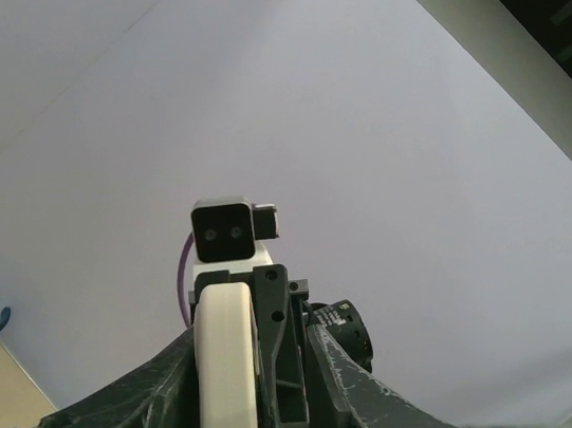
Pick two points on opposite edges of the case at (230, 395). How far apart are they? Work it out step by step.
Actual size: about 1.2 cm
Endpoints: (200, 397), (255, 395)
Apparent size = sqrt((255 - 200)^2 + (397 - 395)^2) = 55 px
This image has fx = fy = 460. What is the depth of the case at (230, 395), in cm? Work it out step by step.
Distance from the camera = focal length * actual size / apparent size = 460 * 1.2 / 55 = 10.0 cm
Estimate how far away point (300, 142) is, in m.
0.807
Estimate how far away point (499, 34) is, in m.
2.574
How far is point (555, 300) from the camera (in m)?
0.772
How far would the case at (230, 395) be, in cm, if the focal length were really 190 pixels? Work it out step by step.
Distance from the camera = focal length * actual size / apparent size = 190 * 1.2 / 55 = 4.1 cm
